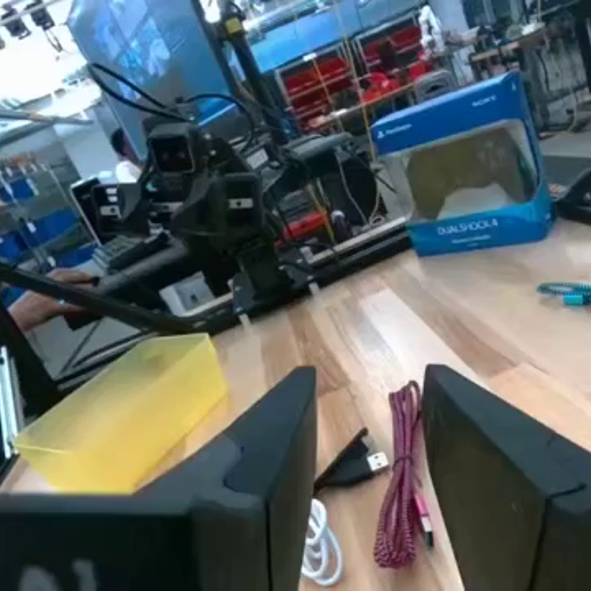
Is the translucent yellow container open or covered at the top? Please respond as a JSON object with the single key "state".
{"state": "open"}
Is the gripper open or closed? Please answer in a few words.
The gripper is open.
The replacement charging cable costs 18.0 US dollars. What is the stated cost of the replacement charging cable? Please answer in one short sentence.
The replacement charging cable costs 18.0 US dollars.
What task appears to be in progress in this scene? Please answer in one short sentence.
The robot appears to be handling or sorting bundled cables on a wooden table.
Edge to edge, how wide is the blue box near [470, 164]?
17.7 cm
